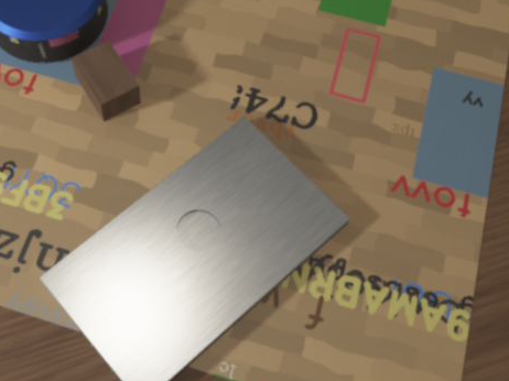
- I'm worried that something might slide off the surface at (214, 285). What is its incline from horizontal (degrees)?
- 0°
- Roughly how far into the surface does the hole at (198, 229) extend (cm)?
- 0.3cm
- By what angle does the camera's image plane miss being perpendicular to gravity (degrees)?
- 24°
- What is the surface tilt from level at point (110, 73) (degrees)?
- 0°
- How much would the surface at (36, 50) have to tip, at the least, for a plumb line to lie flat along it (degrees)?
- 0°
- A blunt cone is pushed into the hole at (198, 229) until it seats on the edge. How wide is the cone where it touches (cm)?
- 2.6cm
